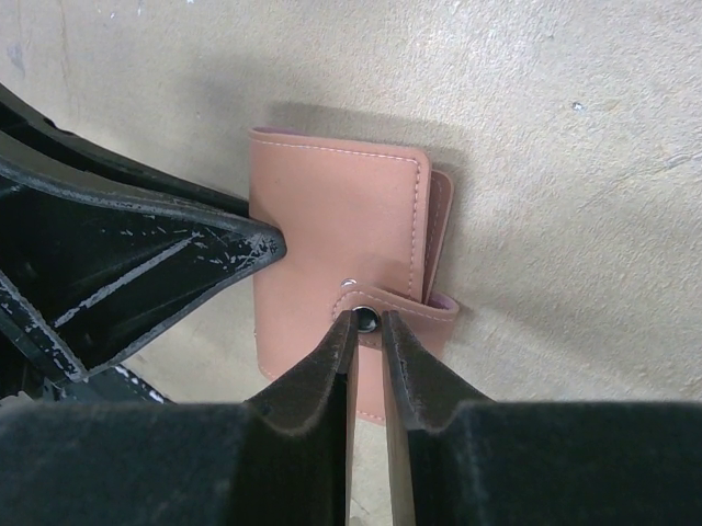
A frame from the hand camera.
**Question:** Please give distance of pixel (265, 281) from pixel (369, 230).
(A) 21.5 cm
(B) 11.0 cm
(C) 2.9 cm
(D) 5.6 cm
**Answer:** (D)

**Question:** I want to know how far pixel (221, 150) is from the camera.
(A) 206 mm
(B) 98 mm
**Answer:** (A)

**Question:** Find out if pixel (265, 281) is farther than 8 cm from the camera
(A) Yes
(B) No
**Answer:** (A)

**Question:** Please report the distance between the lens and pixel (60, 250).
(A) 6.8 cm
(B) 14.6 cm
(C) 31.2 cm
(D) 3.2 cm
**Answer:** (B)

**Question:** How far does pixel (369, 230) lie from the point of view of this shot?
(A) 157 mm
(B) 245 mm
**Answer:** (A)

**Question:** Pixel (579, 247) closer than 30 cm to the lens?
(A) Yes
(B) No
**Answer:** (A)

